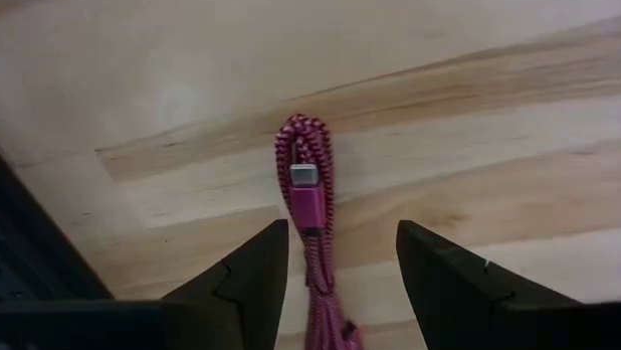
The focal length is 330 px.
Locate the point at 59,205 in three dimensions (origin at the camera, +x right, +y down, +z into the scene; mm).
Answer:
(-139, 17, 181)

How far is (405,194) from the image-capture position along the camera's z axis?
16.9 cm

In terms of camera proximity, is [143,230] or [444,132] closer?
[444,132]

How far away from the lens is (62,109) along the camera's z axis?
151 millimetres

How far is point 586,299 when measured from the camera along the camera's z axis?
0.675 ft

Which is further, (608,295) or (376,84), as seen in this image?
(608,295)

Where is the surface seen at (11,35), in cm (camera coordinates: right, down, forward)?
(-12.4, -5.8, 13.6)

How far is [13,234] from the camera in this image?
0.560 feet

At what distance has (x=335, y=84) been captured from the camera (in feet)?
0.464

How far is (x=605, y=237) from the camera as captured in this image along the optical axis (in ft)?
0.588

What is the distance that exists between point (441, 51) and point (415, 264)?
0.297 feet

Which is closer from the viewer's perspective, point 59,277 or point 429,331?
point 429,331

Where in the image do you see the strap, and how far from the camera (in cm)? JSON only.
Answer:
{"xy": [311, 194], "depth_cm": 14.3}

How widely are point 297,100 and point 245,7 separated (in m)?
0.042

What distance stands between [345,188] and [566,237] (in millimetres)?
130

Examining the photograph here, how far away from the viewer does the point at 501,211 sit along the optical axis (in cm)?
17.3

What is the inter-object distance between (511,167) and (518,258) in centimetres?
6.6

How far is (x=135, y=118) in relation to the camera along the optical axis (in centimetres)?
15.3
